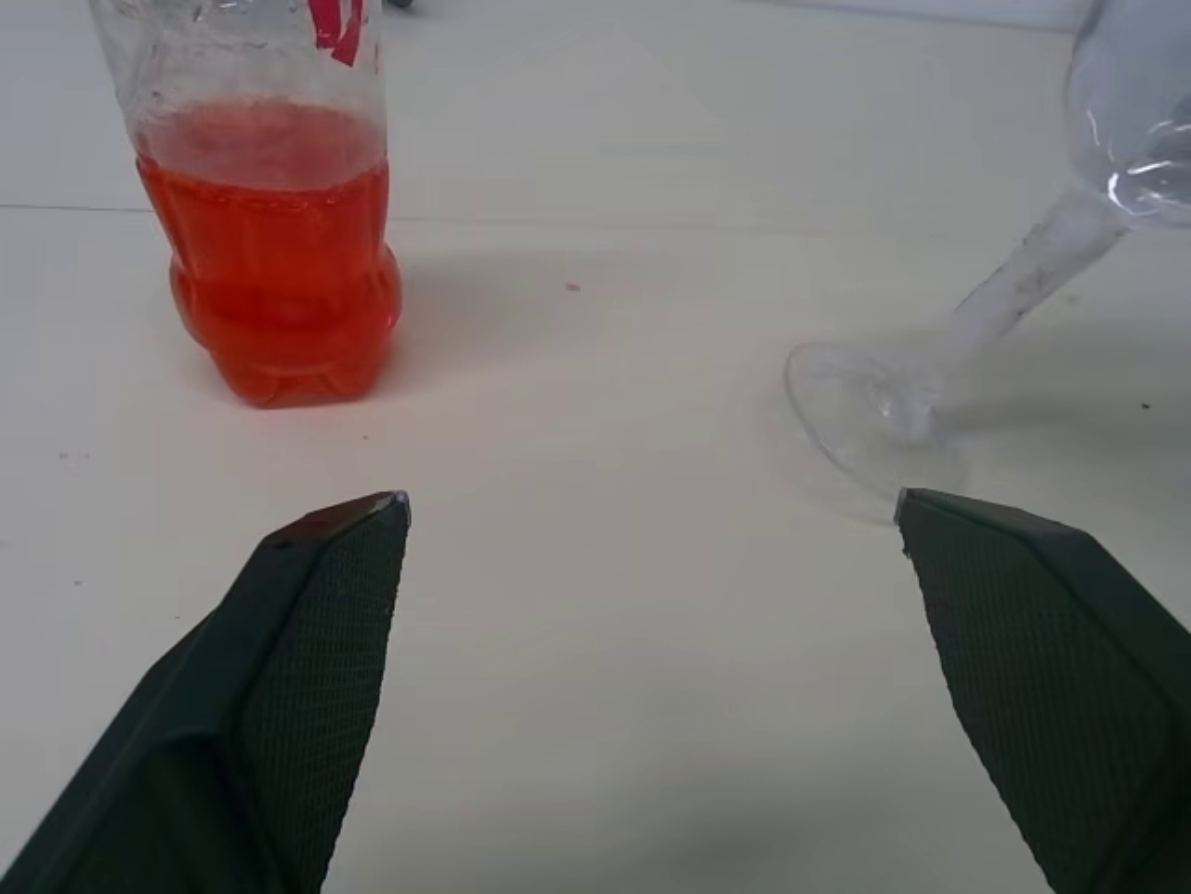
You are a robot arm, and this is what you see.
Quick check: the red drink wider than 4 centimeters? Write 1 for yes and 0 for no.
1
How far away does the red drink sit from the point where this was shot? Give it in centimeters. No need to be exact. Reply in plain English.
About 17 centimeters.
